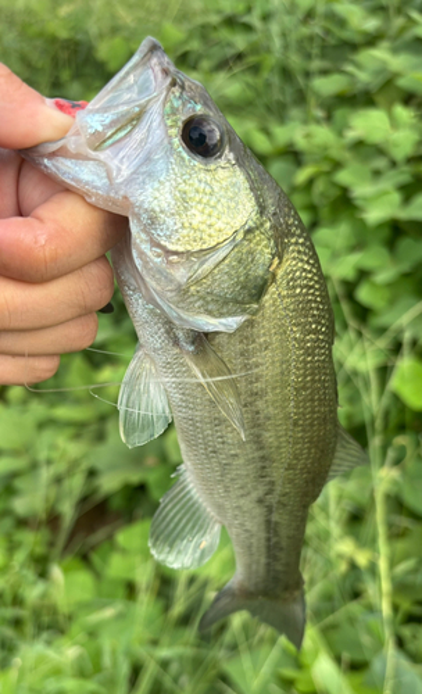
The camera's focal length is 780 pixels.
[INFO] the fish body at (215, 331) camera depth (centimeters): 20.6
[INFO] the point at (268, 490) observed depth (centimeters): 24.3
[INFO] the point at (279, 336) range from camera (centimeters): 21.2
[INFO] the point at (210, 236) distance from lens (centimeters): 19.7
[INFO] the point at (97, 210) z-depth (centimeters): 19.0
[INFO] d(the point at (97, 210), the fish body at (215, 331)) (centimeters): 4.4
